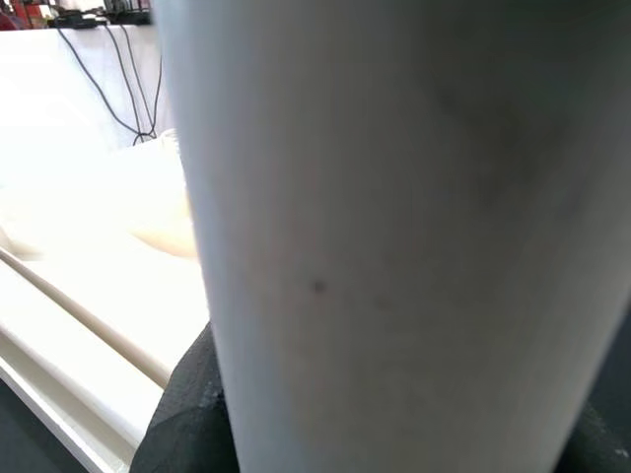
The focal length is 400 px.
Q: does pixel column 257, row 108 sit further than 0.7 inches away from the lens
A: yes
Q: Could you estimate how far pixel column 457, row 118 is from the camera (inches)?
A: 1.7 inches
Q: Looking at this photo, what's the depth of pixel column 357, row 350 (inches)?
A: 2.1 inches
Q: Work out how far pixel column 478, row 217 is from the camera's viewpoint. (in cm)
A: 4.6 centimeters
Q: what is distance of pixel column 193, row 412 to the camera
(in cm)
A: 6.1 centimeters
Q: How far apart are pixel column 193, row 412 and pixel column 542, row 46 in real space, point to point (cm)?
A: 6.5 centimeters
